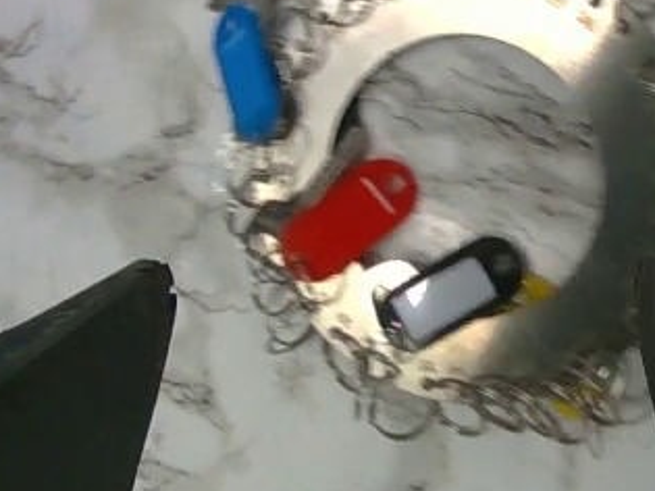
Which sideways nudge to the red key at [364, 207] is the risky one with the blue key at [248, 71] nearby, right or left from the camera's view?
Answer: left
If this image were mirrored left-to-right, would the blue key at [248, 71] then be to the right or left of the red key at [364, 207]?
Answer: right
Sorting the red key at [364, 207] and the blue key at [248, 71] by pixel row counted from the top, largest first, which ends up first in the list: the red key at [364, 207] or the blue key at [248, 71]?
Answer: the red key
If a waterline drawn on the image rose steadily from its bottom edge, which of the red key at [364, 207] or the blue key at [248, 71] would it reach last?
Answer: the blue key
